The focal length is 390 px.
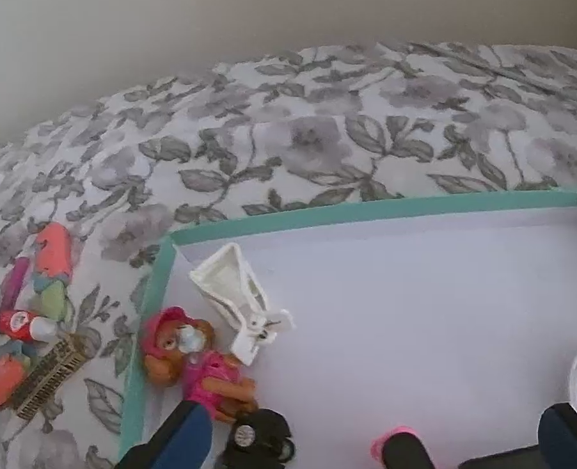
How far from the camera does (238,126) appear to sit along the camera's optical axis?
0.346 m

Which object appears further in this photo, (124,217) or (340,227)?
(124,217)

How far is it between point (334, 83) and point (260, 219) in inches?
8.32

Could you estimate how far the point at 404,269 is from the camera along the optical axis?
0.732 feet

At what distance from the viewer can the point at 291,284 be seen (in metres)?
0.237

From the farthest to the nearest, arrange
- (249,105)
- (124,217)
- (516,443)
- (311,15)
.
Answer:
(311,15) > (249,105) > (124,217) > (516,443)

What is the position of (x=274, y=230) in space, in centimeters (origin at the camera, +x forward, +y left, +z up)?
(24.7, 0.9, 0.3)

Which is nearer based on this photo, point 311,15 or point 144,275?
point 144,275

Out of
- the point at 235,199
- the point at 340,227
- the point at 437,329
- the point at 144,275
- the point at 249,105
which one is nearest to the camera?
the point at 437,329

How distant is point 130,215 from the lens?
13.00 inches

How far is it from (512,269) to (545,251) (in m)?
0.028

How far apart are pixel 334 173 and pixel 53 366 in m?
0.253

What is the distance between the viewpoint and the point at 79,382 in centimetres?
23.9

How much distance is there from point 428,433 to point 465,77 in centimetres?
33.7

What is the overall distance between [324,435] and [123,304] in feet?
0.577

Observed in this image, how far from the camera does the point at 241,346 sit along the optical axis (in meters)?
0.186

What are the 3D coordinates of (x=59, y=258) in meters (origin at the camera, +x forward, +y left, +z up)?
(0.303, 0.202, -0.013)

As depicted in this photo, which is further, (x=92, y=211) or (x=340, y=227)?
(x=92, y=211)

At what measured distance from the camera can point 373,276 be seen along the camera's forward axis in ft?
0.738

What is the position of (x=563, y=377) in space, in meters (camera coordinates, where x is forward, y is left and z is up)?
(0.157, -0.140, -0.072)

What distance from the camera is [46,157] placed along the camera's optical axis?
0.490 metres

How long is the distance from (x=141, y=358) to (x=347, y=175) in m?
0.189

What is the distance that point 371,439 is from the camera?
0.168 metres
